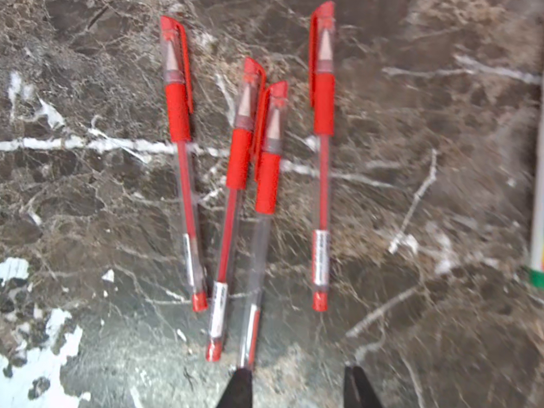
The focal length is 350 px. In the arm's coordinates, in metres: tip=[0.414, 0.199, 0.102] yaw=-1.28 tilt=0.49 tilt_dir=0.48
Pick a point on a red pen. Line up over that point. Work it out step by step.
Red pen: pixel (174, 36)
Going straight down, the gripper lands at: (308, 260)
Offset right in the picture ≈ -0.073 m
Offset up in the picture ≈ 0.115 m
Picture right, in the arm's axes = (cos(yaw), sin(yaw)) = (cos(-1.28), sin(-1.28)) = (0.287, -0.958)
Picture up, in the arm's axes = (-sin(yaw), cos(yaw)) = (0.958, 0.287)
Move = offset right × picture right + offset up × picture up = -0.073 × (0.287, -0.958) + 0.115 × (0.958, 0.287) = (0.089, 0.103) m
New position = tip + move = (0.414, 0.199) + (0.089, 0.103) = (0.503, 0.302) m
Length of the move = √(0.089² + 0.103²) = 0.136 m
Lined up before moving (within 0.02 m)? 0.136 ≥ 0.02, so no
